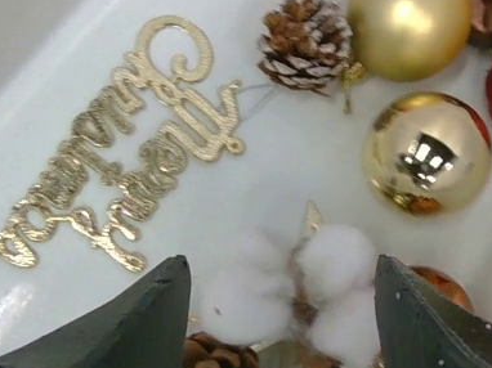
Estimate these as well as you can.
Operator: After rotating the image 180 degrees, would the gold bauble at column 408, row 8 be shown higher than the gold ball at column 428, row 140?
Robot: no
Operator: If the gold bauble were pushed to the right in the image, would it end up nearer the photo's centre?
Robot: no
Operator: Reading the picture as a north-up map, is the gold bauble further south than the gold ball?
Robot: no
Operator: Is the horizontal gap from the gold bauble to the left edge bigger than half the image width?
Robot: yes
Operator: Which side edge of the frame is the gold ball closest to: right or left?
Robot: right
